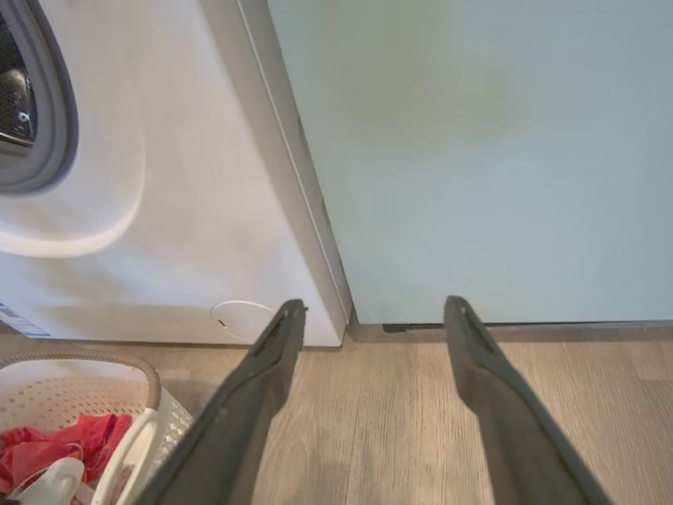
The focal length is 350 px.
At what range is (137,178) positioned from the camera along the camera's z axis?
31.9 centimetres

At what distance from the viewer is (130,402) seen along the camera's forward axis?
46.9cm

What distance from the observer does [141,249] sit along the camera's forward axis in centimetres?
38.0

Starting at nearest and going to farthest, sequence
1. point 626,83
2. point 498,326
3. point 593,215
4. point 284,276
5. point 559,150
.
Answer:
point 626,83 → point 559,150 → point 593,215 → point 284,276 → point 498,326

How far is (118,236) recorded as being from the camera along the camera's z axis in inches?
14.55

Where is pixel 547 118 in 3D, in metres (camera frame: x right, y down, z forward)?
(0.141, -0.090, 0.213)

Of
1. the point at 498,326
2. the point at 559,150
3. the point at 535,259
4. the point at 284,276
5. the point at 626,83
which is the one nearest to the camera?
the point at 626,83

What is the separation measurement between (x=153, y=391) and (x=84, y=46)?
1.002 feet

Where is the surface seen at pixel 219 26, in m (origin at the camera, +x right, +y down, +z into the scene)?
(-0.070, -0.135, 0.209)

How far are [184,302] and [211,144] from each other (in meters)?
0.254

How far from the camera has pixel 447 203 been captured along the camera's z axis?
27.6 cm

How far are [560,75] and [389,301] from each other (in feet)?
0.877

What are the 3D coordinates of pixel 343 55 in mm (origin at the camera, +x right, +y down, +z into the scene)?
(4, -120, 208)

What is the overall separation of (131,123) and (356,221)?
7.63 inches

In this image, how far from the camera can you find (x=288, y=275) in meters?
0.376

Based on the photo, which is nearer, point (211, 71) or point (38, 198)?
point (211, 71)

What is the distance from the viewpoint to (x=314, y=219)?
319mm

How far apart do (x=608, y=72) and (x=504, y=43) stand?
0.224 feet

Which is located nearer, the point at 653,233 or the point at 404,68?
the point at 404,68

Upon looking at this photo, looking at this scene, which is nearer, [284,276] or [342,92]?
[342,92]

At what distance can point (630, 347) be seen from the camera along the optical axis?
414 mm

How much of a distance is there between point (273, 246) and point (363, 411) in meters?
0.252

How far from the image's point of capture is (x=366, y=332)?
0.520m
